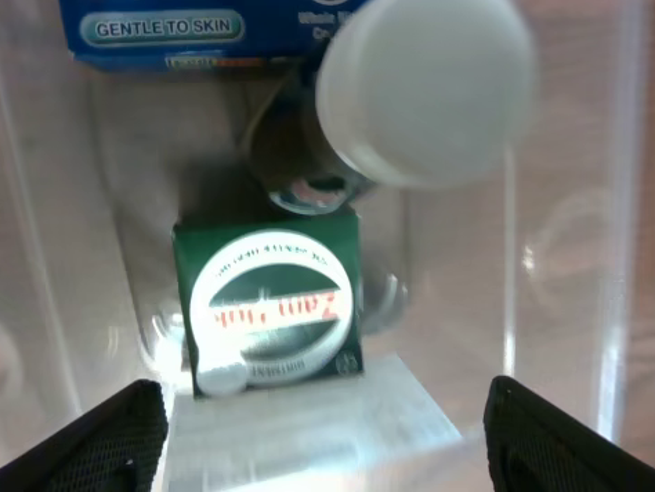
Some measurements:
tip-to-container at <44, 158> offset: 9.3 cm to the left, 3.1 cm up, 8.2 cm forward
the dark green Zam-Buk box at <270, 275> lateral offset from jaws: 1.4 cm to the left
